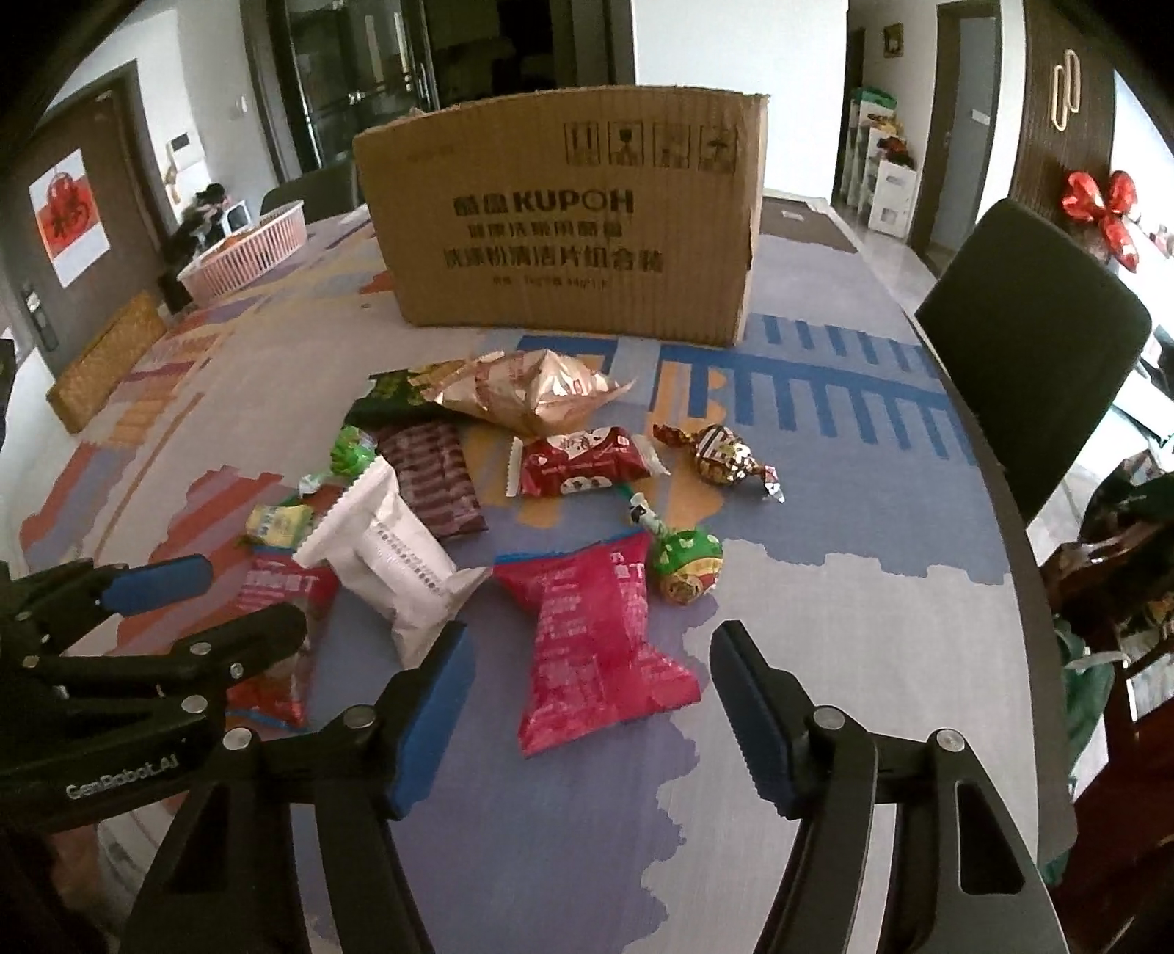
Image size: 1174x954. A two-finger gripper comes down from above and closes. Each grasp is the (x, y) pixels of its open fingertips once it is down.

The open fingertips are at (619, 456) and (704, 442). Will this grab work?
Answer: No

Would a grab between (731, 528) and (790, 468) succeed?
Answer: Yes

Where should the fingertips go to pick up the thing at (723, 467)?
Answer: [[676, 470], [759, 456]]

